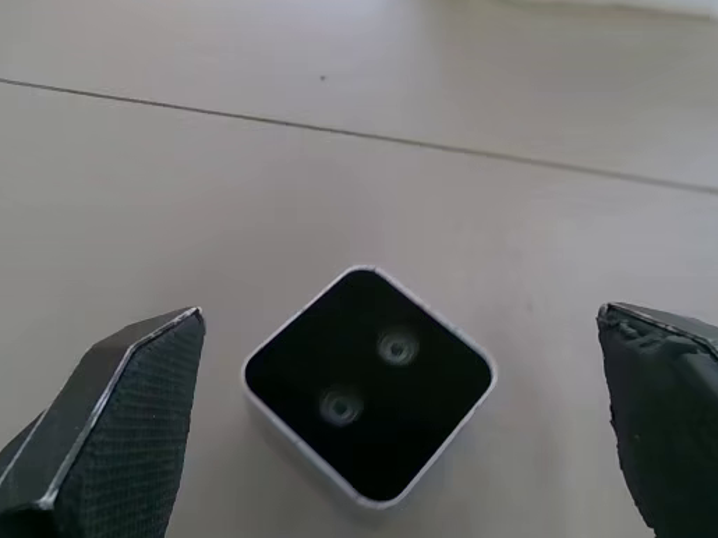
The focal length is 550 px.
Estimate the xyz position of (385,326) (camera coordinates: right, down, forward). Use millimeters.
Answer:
(6, 13, 127)

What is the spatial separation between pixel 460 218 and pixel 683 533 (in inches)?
4.26

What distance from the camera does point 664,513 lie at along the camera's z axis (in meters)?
0.07

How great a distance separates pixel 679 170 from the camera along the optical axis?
0.19m

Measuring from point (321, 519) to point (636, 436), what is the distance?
0.06 meters

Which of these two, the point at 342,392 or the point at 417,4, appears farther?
the point at 417,4

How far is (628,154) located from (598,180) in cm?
1.9

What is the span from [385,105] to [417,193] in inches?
1.71

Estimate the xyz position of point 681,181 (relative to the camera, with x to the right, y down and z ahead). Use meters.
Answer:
(0.107, -0.029, 0.185)

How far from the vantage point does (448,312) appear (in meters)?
0.14

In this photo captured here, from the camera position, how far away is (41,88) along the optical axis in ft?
0.61

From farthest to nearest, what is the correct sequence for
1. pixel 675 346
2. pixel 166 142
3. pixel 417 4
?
pixel 417 4 → pixel 166 142 → pixel 675 346

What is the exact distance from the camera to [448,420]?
0.367ft

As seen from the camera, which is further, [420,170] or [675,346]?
[420,170]

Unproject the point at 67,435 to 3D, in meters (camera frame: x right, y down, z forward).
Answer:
(-0.033, 0.019, 0.060)

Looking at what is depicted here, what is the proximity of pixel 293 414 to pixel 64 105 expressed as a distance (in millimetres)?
143

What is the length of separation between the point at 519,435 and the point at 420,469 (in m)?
0.02

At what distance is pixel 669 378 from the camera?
0.07 metres

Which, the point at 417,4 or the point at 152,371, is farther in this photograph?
the point at 417,4

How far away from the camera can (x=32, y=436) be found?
0.06 m

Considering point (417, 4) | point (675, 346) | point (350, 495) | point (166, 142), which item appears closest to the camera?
point (675, 346)

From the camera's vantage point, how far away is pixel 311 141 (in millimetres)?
183

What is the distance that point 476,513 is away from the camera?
10.4cm
